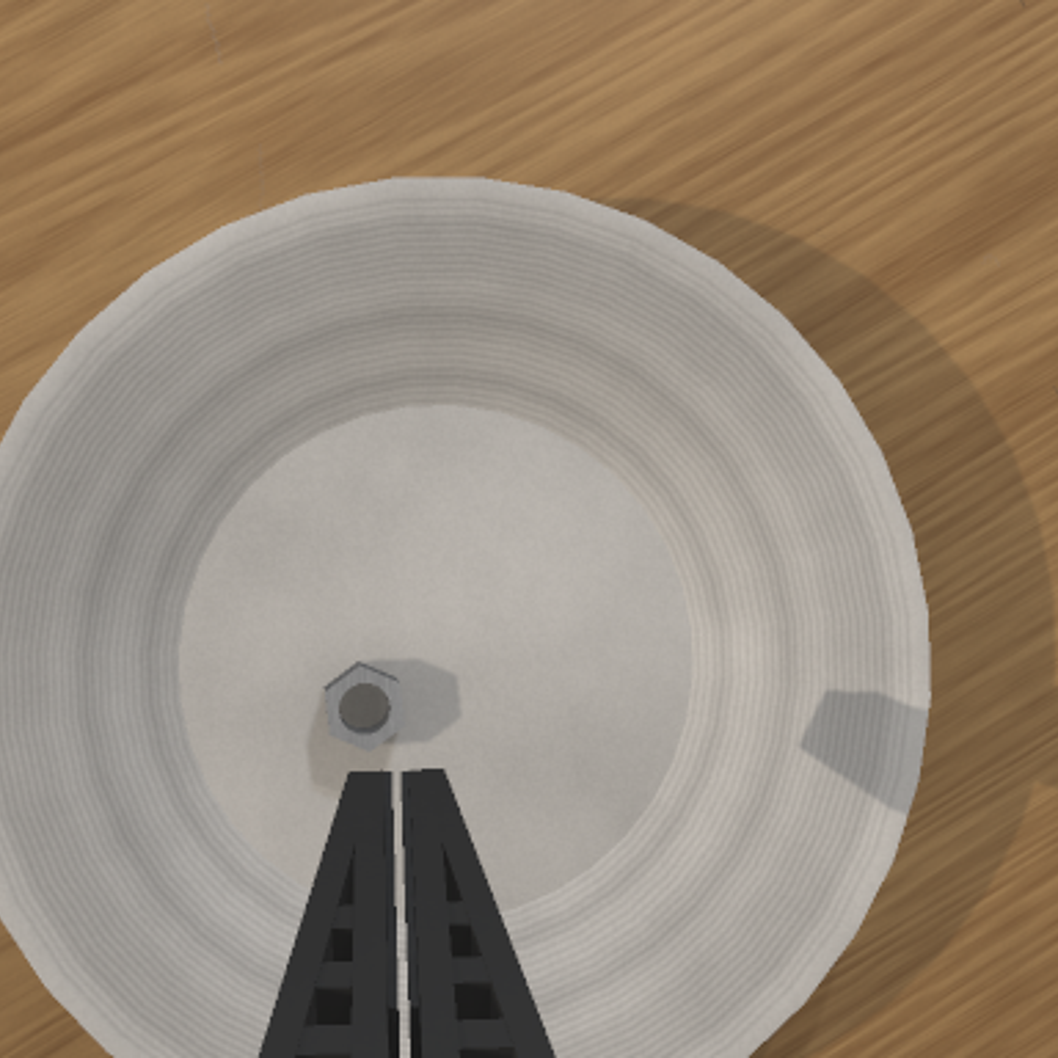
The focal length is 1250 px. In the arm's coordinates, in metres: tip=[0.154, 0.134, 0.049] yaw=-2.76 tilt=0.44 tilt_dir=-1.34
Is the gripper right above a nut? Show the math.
Nut: at (376, 731)
Going straight down, the gripper lands at: (370, 724)
Gap right in the picture ≈ 0.001 m
Gap up in the picture ≈ 0.000 m
Picture right, in the arm's axes = (cos(yaw), sin(yaw)) = (cos(-2.76), sin(-2.76)) = (-0.928, -0.372)
Picture up, in the arm's axes = (-sin(yaw), cos(yaw)) = (0.372, -0.928)
Move = gap right · picture right + gap up · picture up = 0.001 · (-0.928, -0.372) + 0.000 · (0.372, -0.928) = (-0.001, 0.000) m
Target = tip + move = (0.154, 0.134) + (-0.001, 0.000) = (0.153, 0.134) m
Length of the move = √((-0.001)² + 0.000²) = 0.001 m
Lined up (within 0.02 m)? 0.001 < 0.02, so yes
